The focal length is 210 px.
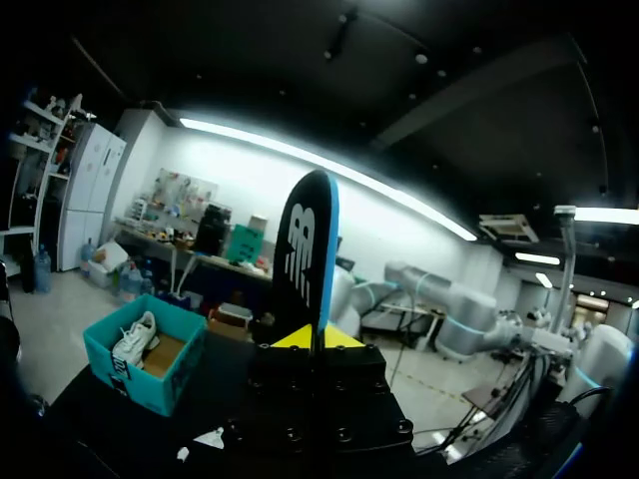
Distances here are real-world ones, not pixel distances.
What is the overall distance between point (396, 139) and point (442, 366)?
3.65 m

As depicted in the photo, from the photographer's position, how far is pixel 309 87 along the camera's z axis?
224.7 cm

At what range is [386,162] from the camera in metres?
3.23

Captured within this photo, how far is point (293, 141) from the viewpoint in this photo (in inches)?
105.01

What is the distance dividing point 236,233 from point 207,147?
1.62m

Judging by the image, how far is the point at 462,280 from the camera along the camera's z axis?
4263 millimetres

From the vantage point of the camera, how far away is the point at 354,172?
2.92 metres

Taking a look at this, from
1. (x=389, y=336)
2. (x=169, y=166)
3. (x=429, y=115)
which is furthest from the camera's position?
(x=389, y=336)

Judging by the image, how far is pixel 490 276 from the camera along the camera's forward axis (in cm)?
373.3

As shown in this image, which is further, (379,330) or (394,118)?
(379,330)

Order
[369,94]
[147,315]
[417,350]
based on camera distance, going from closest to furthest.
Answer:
[147,315] < [369,94] < [417,350]

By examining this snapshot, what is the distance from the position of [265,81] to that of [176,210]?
2.33 m

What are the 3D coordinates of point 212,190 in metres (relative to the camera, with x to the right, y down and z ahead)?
(-1.660, -0.842, 2.863)

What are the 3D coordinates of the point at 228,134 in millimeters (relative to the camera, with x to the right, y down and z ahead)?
(-1320, -1586, 2517)

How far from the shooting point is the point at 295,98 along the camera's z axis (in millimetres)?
2537

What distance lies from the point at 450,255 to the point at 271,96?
4.72m

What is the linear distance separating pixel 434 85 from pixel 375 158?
1.85m

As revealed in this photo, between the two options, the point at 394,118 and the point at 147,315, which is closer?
the point at 147,315

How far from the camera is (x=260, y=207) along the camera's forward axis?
3.06m

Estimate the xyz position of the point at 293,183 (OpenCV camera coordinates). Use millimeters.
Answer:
(-427, -970, 3199)

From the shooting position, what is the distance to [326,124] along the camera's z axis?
289.2 cm

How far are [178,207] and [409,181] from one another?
3.90m

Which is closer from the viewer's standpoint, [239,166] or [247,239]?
[247,239]
